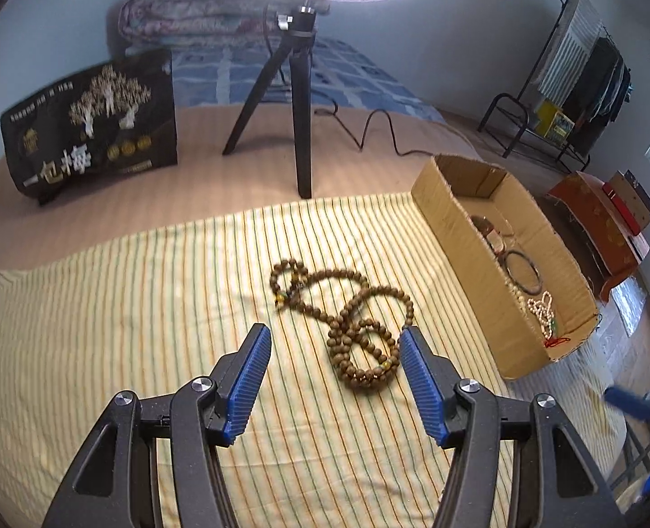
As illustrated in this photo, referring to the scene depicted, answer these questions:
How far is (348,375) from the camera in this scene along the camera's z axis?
18.1 cm

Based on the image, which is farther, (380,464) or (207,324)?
(207,324)

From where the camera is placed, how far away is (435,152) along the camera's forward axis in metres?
0.44

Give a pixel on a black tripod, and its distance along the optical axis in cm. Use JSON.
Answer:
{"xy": [296, 111], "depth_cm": 24.8}

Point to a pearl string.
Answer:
(542, 312)

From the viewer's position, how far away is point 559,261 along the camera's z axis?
0.27 metres

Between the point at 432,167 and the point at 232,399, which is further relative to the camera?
the point at 432,167

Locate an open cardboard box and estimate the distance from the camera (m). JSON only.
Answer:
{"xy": [463, 264], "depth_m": 0.253}

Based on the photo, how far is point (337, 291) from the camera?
23.3cm

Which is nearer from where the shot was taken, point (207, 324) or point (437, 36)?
point (207, 324)

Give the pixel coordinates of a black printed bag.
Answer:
[93, 124]

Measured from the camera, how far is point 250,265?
0.747 ft

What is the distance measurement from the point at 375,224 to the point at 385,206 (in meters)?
0.04

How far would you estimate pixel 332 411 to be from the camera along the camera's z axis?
0.572 feet

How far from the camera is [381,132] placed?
1.414ft

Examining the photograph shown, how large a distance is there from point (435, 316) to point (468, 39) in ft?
6.42

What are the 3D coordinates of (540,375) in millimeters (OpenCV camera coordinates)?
(236, 125, 220)

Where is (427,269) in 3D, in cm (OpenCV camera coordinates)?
(10.2, 0.6, 26.6)

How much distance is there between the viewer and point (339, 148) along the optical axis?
371mm

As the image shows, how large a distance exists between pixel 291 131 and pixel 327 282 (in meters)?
0.26

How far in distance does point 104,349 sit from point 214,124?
1.107 ft

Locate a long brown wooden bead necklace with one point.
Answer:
(348, 318)

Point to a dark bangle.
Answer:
(524, 269)
